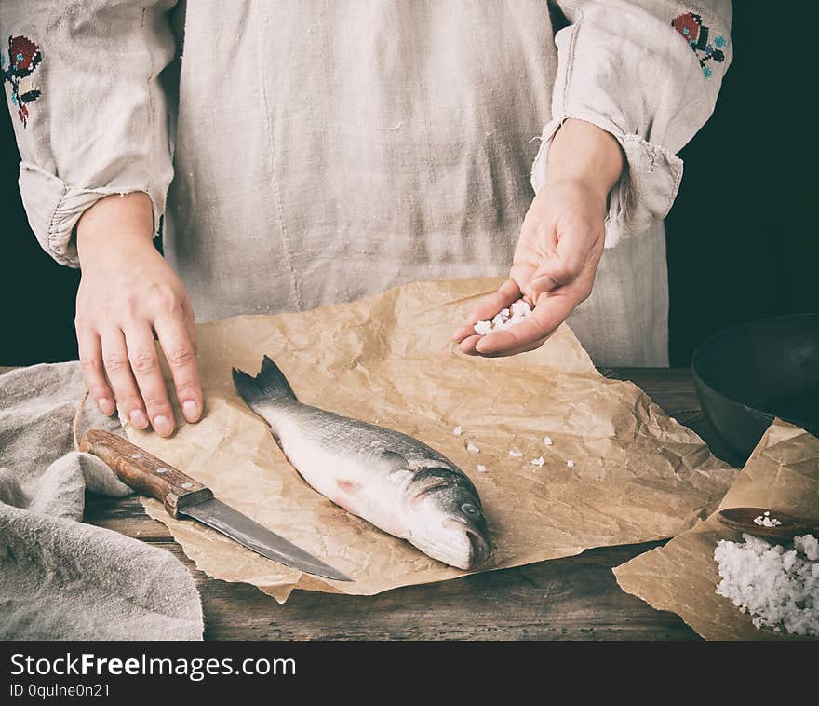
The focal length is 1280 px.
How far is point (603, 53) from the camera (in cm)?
125.4
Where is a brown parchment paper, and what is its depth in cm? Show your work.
Position in the image: (428, 404)
Edges: (130, 427), (731, 469)
Size in pixels = √((731 - 130)² + (469 - 427)²) = 602 px
True size ≈ 55.5 cm
Distance = focal length · true size / size in pixels = 1280 · 55.5 / 602 = 118.0 cm
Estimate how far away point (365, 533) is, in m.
1.051
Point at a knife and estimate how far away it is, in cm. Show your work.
Position in the image: (197, 502)
Edges: (84, 437), (350, 580)
Size in pixels = √((350 - 84)² + (580 - 437)²) = 302 px
True size ≈ 25.2 cm
Distance = focal length · true size / size in pixels = 1280 · 25.2 / 302 = 106.8 cm
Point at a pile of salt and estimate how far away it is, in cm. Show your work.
Position in the image: (504, 319)
Edges: (476, 332), (530, 306)
Size in pixels = √((530 - 476)² + (332 - 306)²) = 60 px
True size ≈ 5.5 cm
Distance = focal length · true size / size in pixels = 1280 · 5.5 / 60 = 117.3 cm
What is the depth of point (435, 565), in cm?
100.6
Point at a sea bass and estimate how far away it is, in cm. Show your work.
Position in the image: (374, 471)
Edges: (233, 376), (491, 549)
Size in pixels = √((491 - 233)² + (549 - 376)²) = 311 px
True size ≈ 26.2 cm
Distance = focal length · true size / size in pixels = 1280 · 26.2 / 311 = 107.8 cm
